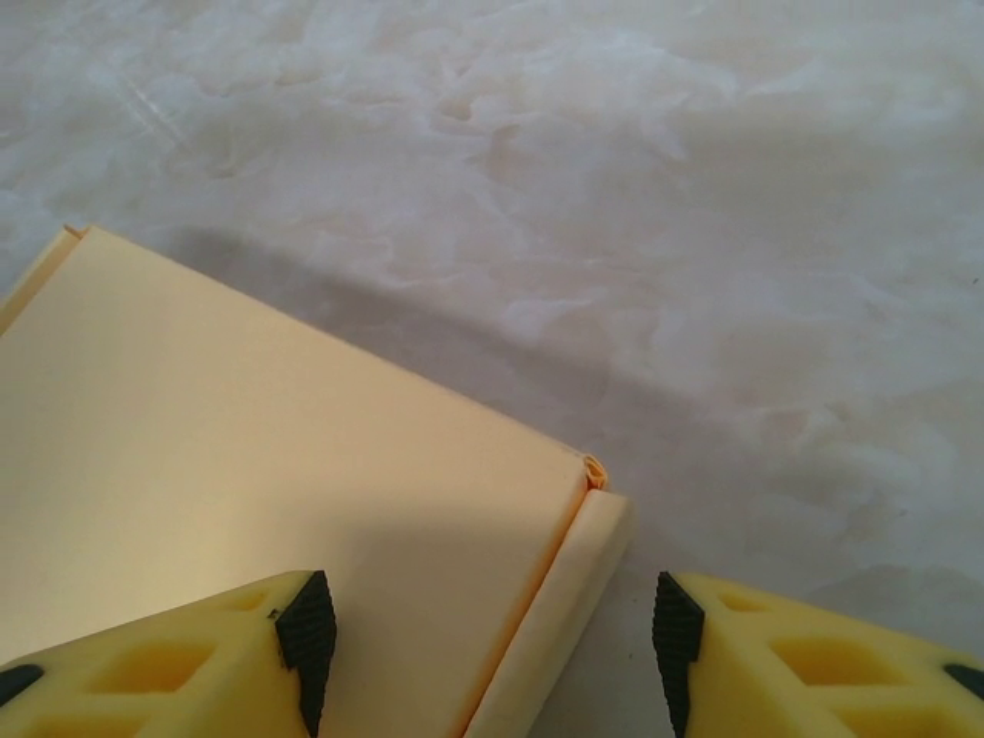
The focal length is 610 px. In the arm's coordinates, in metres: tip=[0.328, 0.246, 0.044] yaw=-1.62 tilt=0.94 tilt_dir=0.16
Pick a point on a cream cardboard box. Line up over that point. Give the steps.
Cream cardboard box: at (200, 446)
Going straight down, the gripper lands at: (496, 604)
Error right in the image ≈ -0.057 m
Error up in the image ≈ 0.029 m
Image right, in the arm's axes = (cos(yaw), sin(yaw)) = (cos(-1.62), sin(-1.62)) = (-0.049, -0.999)
Image up, in the arm's axes = (-sin(yaw), cos(yaw)) = (0.999, -0.049)
Move = error right · image right + error up · image up = -0.057 · (-0.049, -0.999) + 0.029 · (0.999, -0.049) = (0.032, 0.056) m
Goal = tip + move = (0.328, 0.246) + (0.032, 0.056) = (0.360, 0.302) m
Distance to move = √(0.032² + 0.056²) = 0.064 m
Already lined up (within 0.02 m)? 0.064 ≥ 0.02, so no
